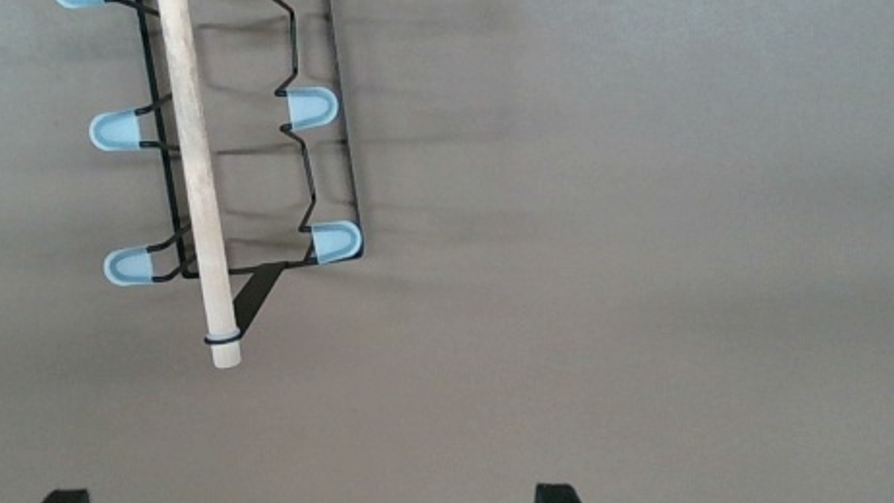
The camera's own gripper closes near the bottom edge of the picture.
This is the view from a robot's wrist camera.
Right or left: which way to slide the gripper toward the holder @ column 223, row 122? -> left
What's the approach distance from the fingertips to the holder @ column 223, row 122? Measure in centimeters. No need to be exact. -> 37 cm
